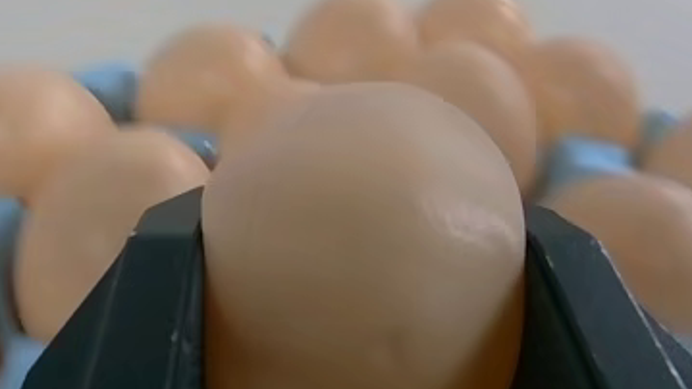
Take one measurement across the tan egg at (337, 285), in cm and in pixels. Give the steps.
Real size ≈ 3.1 cm
Opposite edges: (209, 285), (519, 285)
Apparent size = 519 - 209 = 310 px
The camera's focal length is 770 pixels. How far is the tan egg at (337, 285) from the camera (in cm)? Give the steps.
Depth = focal length × real size / apparent size = 770 × 3.1 / 310 = 7.7 cm
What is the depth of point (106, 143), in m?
0.154
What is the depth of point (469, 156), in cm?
8.0
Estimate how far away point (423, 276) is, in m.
0.072
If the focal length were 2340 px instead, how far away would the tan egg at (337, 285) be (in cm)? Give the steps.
Depth = focal length × real size / apparent size = 2340 × 3.1 / 310 = 23.4 cm
